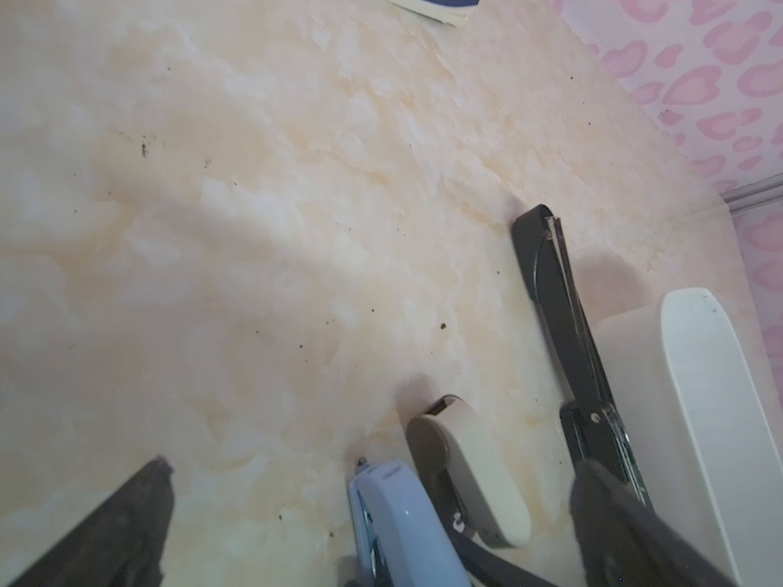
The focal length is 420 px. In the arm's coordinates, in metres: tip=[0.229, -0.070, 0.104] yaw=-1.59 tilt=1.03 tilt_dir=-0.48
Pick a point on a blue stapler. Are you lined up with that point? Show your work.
Blue stapler: pixel (401, 534)
Spot straight below the gripper: (217, 468)
Offset right in the picture ≈ 0.064 m
Offset up in the picture ≈ -0.023 m
Picture right, in the arm's axes = (cos(yaw), sin(yaw)) = (cos(-1.59), sin(-1.59)) = (-0.019, -1.000)
Picture up, in the arm's axes = (-sin(yaw), cos(yaw)) = (1.000, -0.019)
Move = offset right × picture right + offset up × picture up = 0.064 × (-0.019, -1.000) + (-0.023) × (1.000, -0.019) = (-0.024, -0.064) m
New position = tip + move = (0.229, -0.070) + (-0.024, -0.064) = (0.205, -0.134) m
Distance to move = √((-0.024)² + (-0.064)²) = 0.068 m
Lined up (within 0.02 m)? 0.068 ≥ 0.02, so no
